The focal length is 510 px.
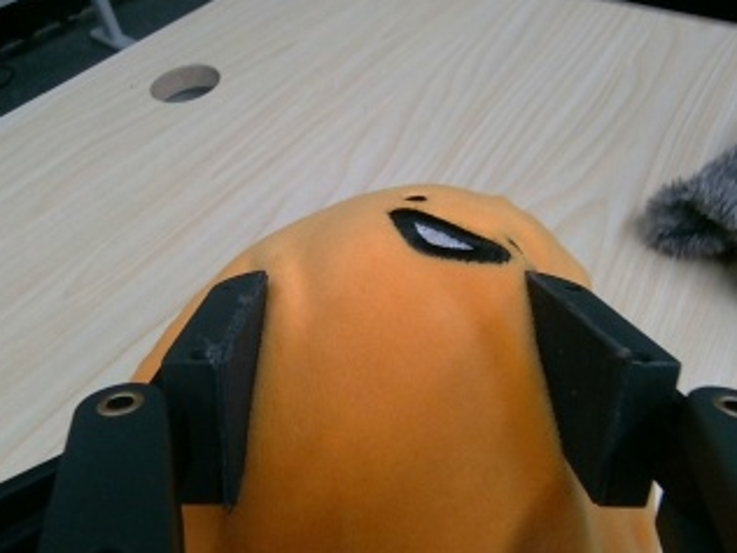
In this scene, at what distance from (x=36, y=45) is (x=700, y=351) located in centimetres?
236.8

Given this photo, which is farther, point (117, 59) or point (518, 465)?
point (117, 59)

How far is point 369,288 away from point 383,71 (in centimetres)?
29.3

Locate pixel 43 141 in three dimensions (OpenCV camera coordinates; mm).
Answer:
(-212, -88, 320)

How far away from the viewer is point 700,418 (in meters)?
0.066

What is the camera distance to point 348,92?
0.333 metres

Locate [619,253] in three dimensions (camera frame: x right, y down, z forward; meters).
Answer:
(0.115, -0.011, 0.237)

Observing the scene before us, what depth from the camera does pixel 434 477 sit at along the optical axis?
8.1 centimetres

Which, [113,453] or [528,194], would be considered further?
[528,194]

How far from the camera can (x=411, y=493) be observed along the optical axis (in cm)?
8.0

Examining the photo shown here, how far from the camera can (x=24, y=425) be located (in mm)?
197

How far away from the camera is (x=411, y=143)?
0.295 m

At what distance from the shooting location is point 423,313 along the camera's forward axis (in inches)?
3.48

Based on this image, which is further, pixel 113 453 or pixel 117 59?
pixel 117 59

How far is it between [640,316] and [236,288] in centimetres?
18.5

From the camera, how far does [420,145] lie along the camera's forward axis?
29.4 cm

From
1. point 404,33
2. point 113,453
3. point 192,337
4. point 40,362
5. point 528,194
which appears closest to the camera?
point 113,453

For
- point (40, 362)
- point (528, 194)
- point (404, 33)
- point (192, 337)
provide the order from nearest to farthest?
point (192, 337) → point (40, 362) → point (528, 194) → point (404, 33)

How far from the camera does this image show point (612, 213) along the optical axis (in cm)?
25.3

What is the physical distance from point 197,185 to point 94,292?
0.082 metres

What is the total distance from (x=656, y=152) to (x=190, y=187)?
257 millimetres

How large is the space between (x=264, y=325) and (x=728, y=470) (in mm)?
70

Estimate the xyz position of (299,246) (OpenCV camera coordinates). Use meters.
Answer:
(-0.015, -0.006, 0.106)
